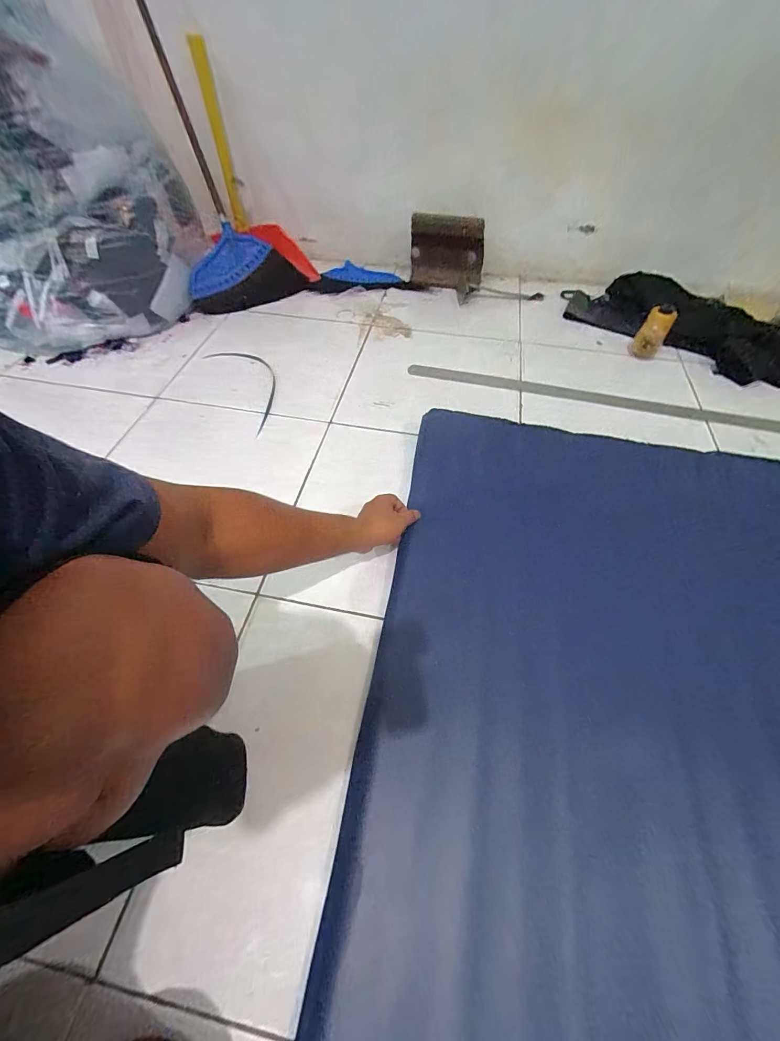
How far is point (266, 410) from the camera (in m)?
0.884
